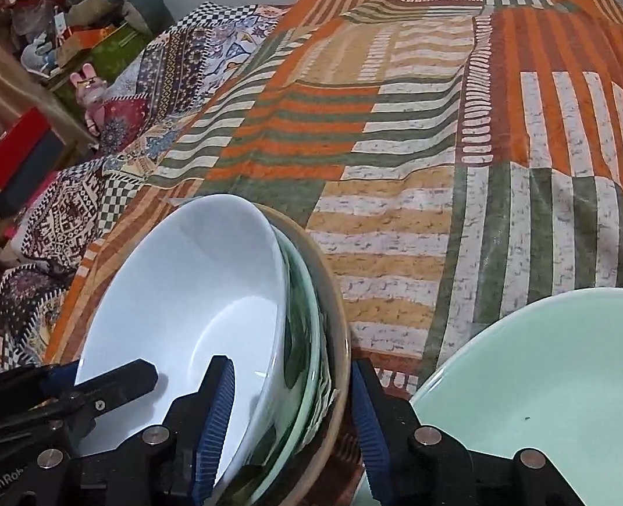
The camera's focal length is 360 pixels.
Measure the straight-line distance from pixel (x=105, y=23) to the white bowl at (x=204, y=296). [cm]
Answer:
171.2cm.
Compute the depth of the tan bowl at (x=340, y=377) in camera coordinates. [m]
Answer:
0.105m.
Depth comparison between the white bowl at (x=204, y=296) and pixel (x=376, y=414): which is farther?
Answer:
The white bowl at (x=204, y=296).
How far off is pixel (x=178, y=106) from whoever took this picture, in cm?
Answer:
75.2cm.
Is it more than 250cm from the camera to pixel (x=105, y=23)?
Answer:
No.
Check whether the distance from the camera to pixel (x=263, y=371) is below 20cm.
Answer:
Yes.
